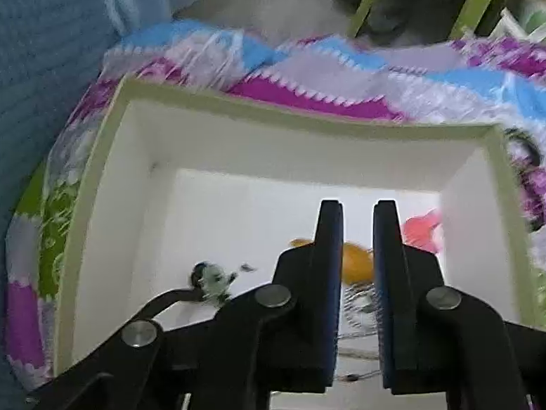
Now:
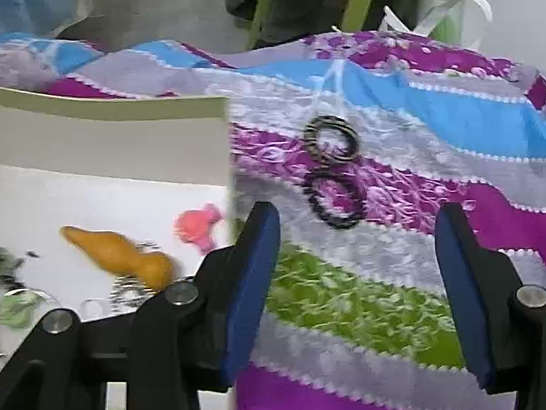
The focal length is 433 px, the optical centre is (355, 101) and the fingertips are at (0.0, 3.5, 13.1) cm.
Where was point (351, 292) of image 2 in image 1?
[544, 286]
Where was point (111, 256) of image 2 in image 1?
[347, 266]
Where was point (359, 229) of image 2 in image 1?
[541, 231]
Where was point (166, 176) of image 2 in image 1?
[380, 184]
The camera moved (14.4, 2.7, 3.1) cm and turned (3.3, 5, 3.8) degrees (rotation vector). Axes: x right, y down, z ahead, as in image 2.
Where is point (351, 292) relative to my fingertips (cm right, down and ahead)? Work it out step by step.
Same point in image 1: (544, 286)
Lens distortion: too large to triangulate
Depth by eye ≈ 28.9 cm
Right of the camera ≈ -0.3 cm
Down from the camera ≈ 13.7 cm
From the fingertips = (right, down, depth) − fingertips = (-0.3, 13.7, 28.9) − (0.0, 3.5, 13.1) = (-0.3, 10.2, 15.8) cm
Between the fingers? no
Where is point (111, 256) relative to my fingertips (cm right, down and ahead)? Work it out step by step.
Same point in image 1: (347, 266)
Lens distortion: too large to triangulate
Depth by eye ≈ 24.3 cm
Right of the camera ≈ -16.4 cm
Down from the camera ≈ 10.3 cm
From the fingertips = (right, down, depth) − fingertips = (-16.4, 10.3, 24.3) − (0.0, 3.5, 13.1) = (-16.4, 6.8, 11.2) cm
Between the fingers? no
